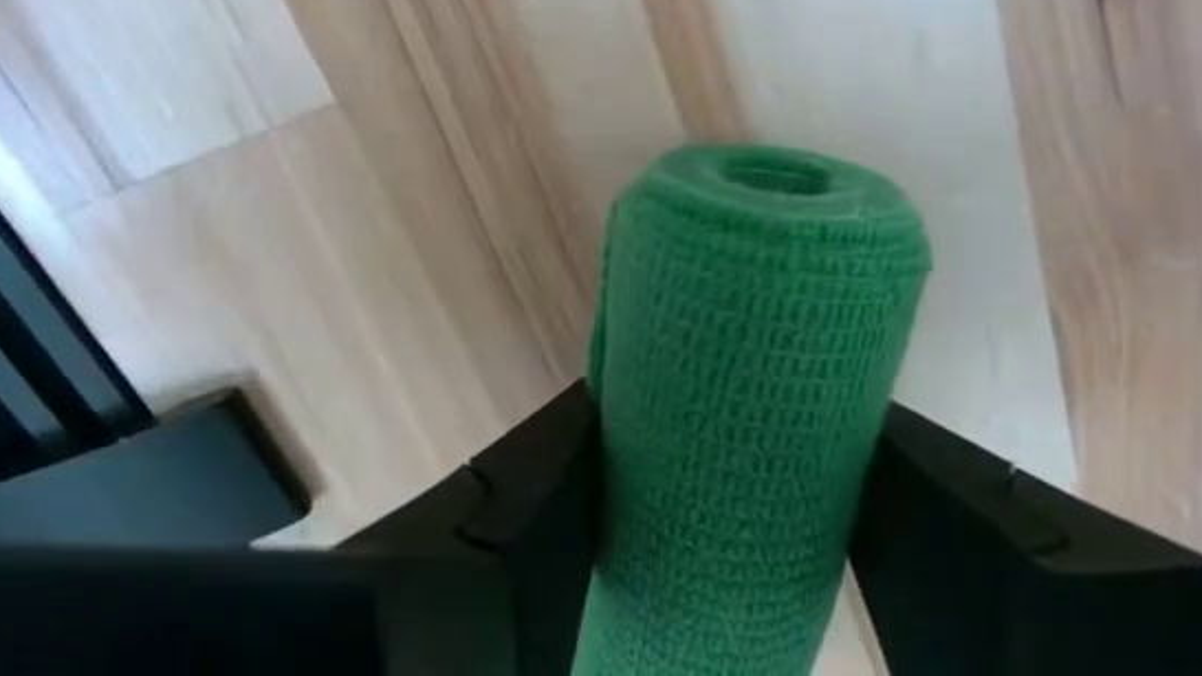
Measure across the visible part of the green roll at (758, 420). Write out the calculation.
Actual size ~ 3.4 cm
Edges: (595, 401), (879, 434)
Size in the image = sqrt((879 - 595)**2 + (434 - 401)**2) = 286 px
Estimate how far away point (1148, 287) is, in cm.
10.8
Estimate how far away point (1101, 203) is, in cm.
10.3
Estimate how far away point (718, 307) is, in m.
0.073
